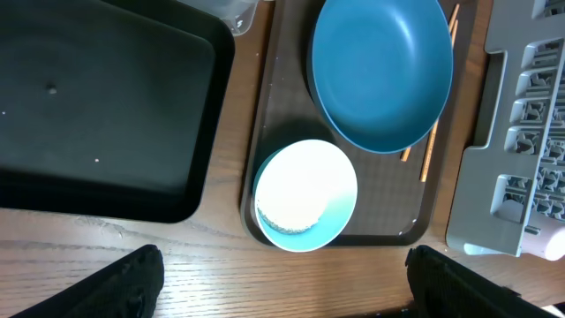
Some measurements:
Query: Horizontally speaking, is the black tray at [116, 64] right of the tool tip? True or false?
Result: False.
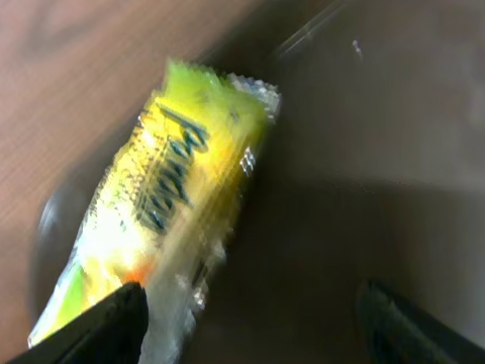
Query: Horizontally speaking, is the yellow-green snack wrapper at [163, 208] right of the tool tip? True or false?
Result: False.
